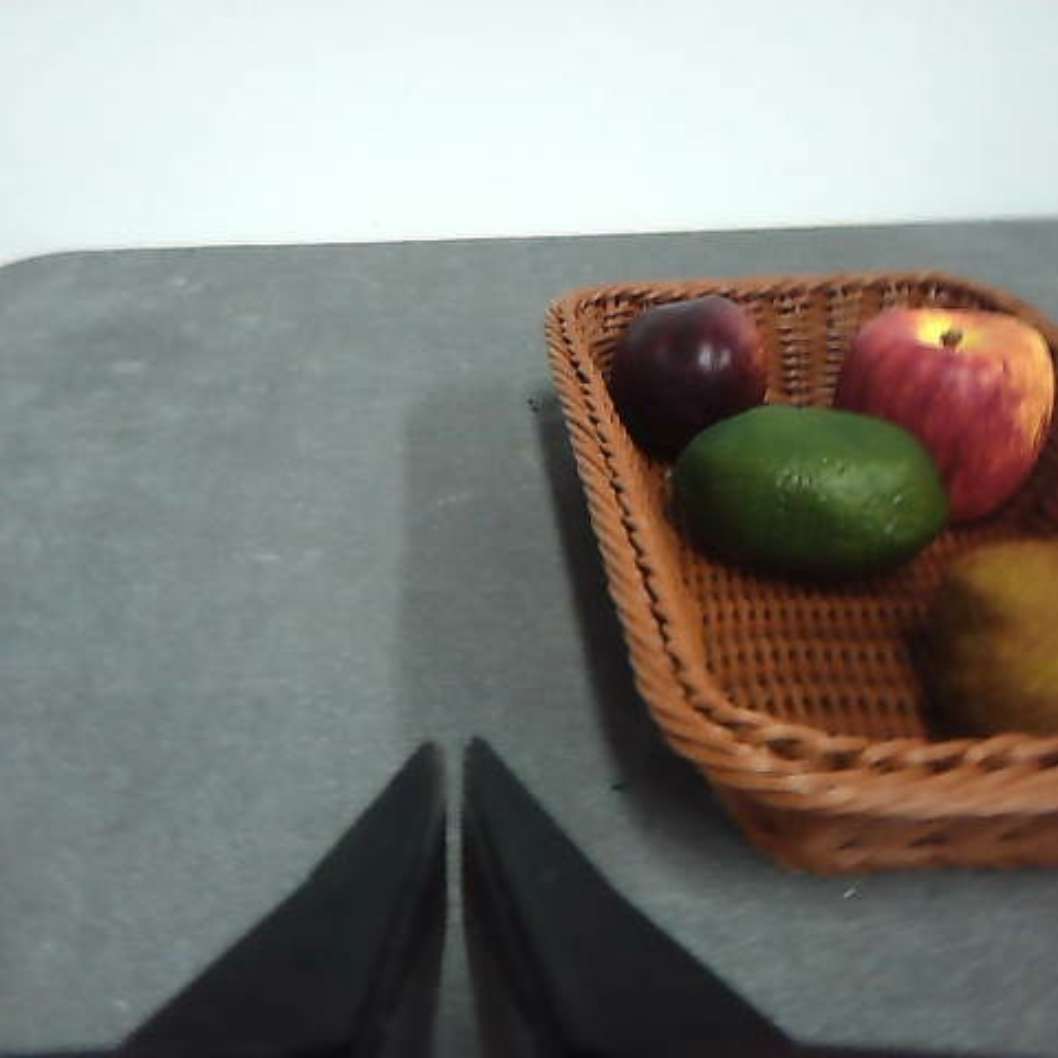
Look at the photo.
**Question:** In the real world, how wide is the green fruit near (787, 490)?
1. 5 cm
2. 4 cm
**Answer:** 1

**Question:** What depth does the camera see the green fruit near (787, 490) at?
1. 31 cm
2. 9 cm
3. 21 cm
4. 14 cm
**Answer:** 1

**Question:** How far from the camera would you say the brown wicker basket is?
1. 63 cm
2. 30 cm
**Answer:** 2

